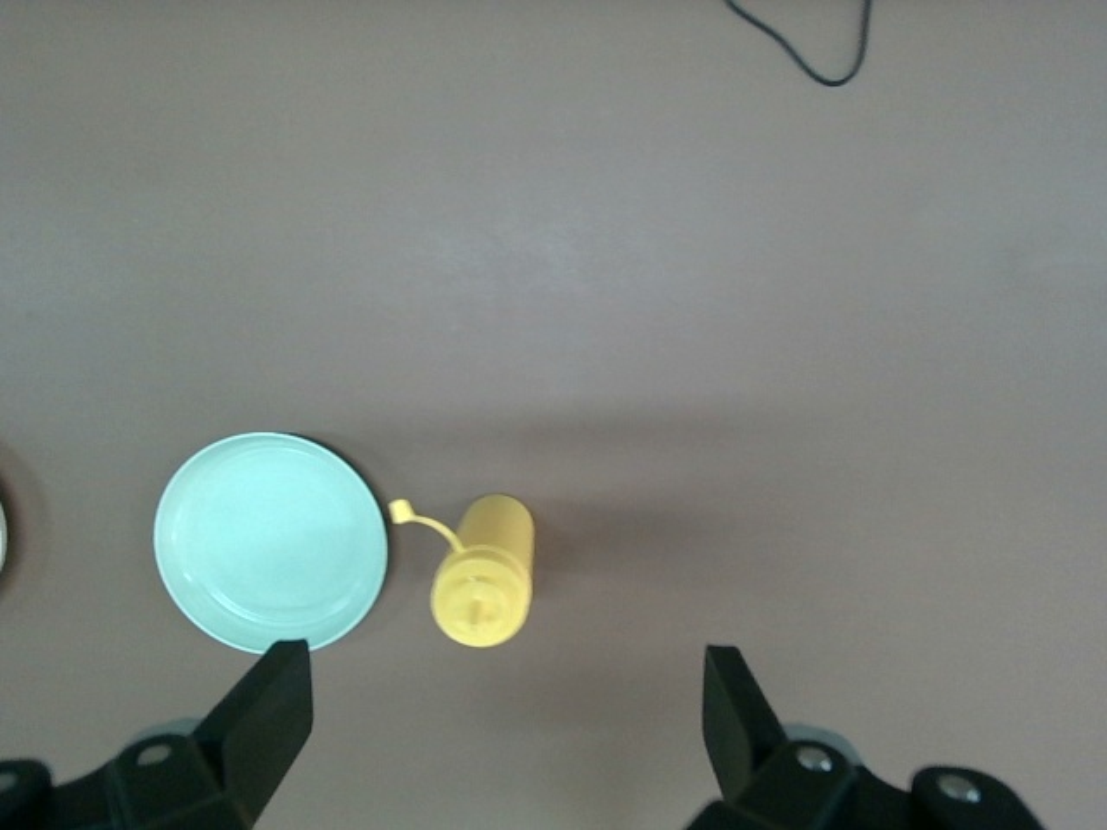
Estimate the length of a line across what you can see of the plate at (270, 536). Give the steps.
Actual size ≈ 19.8 cm
Edge pixels: (154, 542), (386, 542)
Size in the image = 386 - 154 = 232 px
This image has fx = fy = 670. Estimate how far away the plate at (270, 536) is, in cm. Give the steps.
Depth = focal length · actual size / size in the image = 670 · 19.8 / 232 = 57.2 cm
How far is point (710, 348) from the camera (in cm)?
57.5
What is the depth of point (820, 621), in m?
0.609
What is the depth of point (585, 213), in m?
0.559
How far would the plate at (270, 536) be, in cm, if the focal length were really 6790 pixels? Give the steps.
Depth = focal length · actual size / size in the image = 6790 · 19.8 / 232 = 579.5 cm
